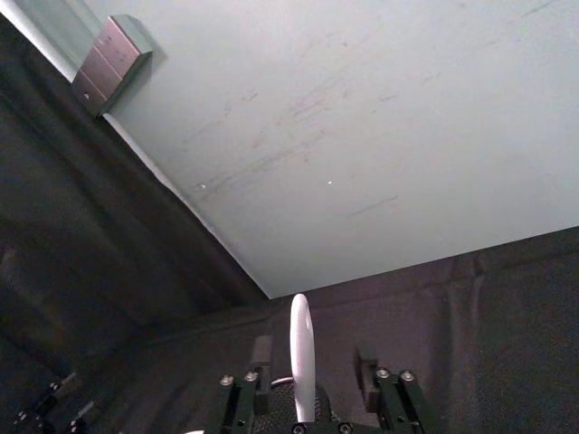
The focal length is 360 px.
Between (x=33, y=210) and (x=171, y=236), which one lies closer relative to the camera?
(x=33, y=210)

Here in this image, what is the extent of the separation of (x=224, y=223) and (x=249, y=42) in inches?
19.30

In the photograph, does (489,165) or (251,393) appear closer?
(251,393)

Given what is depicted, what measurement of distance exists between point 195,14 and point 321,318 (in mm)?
608

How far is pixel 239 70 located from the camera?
71.2 centimetres

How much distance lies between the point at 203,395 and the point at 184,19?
673 mm

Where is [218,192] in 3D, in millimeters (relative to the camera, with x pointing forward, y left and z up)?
(935, 184, 68)

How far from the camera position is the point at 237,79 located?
725 millimetres

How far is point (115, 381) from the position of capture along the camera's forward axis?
72.7cm

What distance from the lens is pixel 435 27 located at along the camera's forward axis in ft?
1.780

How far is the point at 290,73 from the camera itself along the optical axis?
67.4 cm

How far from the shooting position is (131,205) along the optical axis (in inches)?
37.08

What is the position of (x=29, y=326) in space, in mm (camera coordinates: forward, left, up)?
(812, 597, -251)

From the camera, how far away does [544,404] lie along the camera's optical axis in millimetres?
235

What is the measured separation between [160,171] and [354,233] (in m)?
0.550

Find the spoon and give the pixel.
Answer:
[302, 347]

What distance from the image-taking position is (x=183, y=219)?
3.205 ft

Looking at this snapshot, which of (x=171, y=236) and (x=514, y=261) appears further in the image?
(x=171, y=236)
